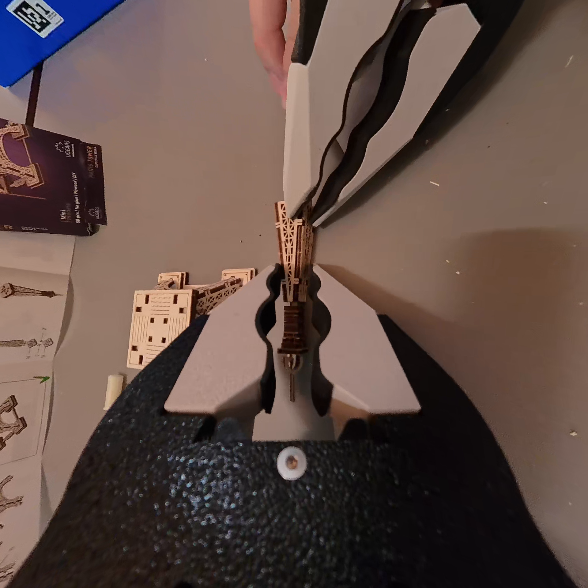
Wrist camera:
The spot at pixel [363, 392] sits 68mm from the camera.
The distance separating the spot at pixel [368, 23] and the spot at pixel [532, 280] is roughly 127mm.
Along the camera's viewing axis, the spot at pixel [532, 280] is 116mm out.
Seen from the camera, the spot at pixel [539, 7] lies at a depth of 127mm.
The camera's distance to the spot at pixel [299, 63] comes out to 91mm.
